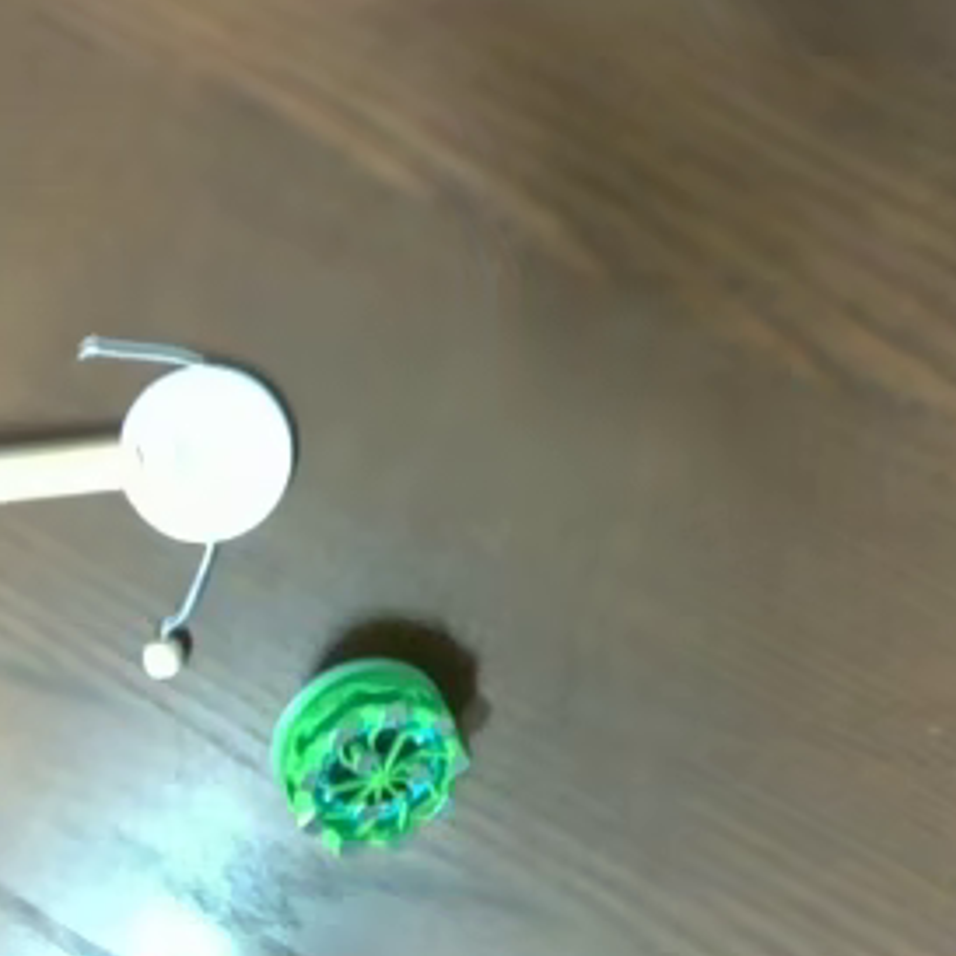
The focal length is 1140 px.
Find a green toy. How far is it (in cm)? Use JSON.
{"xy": [365, 744], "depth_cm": 30.7}
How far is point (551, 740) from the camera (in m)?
0.345
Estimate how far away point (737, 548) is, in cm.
34.7
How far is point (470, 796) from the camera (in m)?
0.344
